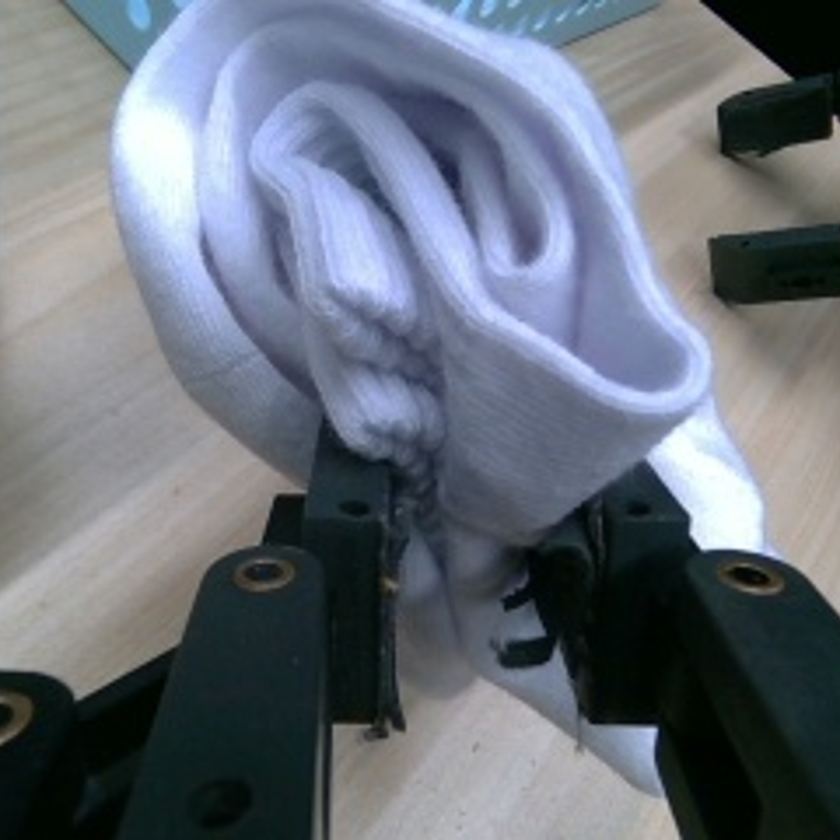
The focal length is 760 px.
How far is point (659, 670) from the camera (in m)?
0.077
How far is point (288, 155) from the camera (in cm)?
8.7
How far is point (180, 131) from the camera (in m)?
0.085
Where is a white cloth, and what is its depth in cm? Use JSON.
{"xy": [386, 253], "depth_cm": 8.3}
